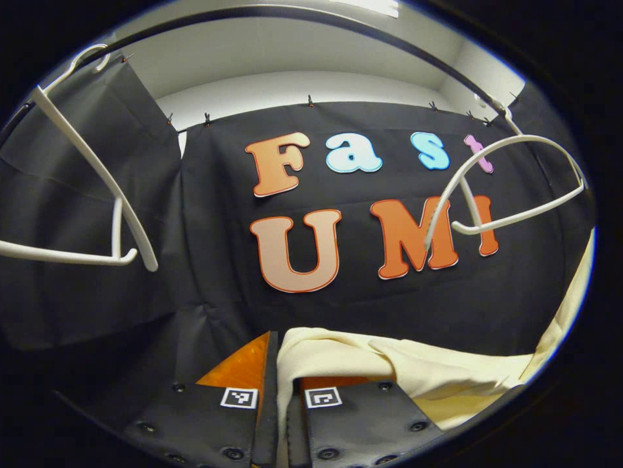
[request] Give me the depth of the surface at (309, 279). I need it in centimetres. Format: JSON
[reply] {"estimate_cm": 69.0}
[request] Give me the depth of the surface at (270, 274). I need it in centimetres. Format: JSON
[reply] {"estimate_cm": 70.8}
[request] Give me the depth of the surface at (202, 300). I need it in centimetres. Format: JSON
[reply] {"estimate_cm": 68.5}
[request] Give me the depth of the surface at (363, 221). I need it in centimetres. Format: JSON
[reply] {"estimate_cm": 71.3}
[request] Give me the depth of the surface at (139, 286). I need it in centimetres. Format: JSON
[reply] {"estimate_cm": 43.4}
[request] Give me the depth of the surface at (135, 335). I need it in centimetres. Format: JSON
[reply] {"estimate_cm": 36.6}
